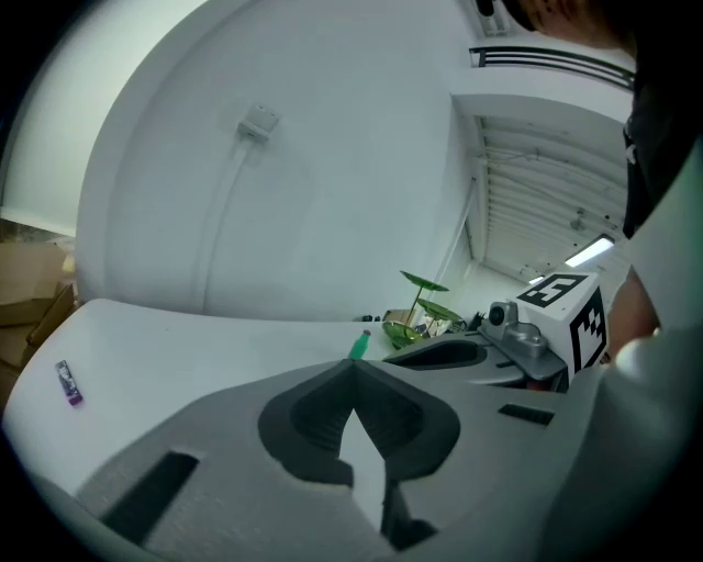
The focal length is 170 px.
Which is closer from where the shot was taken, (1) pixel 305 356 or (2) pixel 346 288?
(1) pixel 305 356

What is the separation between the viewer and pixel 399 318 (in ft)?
4.58

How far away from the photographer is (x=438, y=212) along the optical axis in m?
1.21

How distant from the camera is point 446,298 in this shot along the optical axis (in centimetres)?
366.4

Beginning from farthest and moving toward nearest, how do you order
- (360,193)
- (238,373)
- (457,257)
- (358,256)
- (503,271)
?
1. (503,271)
2. (457,257)
3. (358,256)
4. (360,193)
5. (238,373)

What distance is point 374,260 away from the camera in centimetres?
85.8

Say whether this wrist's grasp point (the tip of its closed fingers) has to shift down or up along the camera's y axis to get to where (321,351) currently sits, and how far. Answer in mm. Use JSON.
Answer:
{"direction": "down", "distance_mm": 144}

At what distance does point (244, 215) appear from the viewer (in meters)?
0.39

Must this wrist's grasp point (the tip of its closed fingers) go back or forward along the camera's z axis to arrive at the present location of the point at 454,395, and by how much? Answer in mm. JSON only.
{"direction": "back", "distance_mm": 59}

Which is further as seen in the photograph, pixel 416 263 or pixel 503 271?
pixel 503 271

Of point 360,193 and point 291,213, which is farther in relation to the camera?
point 360,193

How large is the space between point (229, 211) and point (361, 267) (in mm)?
597

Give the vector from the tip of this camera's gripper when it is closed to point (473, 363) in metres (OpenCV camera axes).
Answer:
(0.084, 0.012, -0.010)

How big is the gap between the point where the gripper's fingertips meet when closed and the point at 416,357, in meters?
0.06

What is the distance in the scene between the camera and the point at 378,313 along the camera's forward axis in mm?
1135

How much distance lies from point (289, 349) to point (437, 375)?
358mm

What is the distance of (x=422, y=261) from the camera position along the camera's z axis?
1332 millimetres

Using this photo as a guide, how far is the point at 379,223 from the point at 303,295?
0.48 metres

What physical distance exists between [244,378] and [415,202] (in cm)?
109.4

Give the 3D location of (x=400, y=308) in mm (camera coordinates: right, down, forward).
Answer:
(424, 281, 1395)

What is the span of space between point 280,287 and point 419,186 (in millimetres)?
925

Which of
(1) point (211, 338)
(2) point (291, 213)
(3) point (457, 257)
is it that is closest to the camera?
(1) point (211, 338)

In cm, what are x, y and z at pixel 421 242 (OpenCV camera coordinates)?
(52.0, -26.0, 117.1)

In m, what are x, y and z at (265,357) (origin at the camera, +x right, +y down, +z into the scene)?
(-0.184, 0.172, 0.311)

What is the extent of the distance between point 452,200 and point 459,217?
1.606 ft

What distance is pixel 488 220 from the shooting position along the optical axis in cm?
260.3

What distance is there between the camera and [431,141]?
789mm
